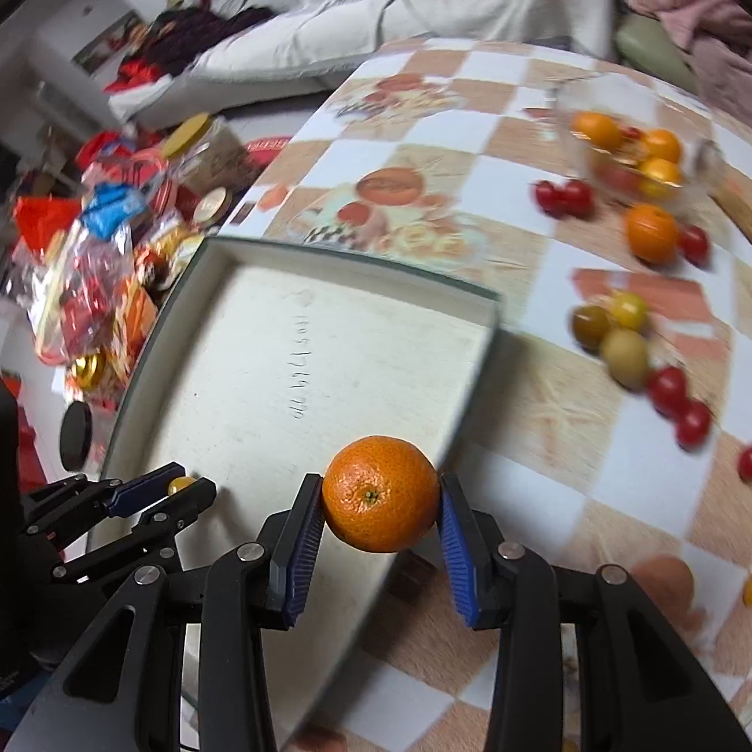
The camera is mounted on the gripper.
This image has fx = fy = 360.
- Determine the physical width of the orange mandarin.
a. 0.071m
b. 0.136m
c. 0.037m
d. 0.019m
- c.
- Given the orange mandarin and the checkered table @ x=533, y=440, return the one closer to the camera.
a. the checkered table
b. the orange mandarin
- b.
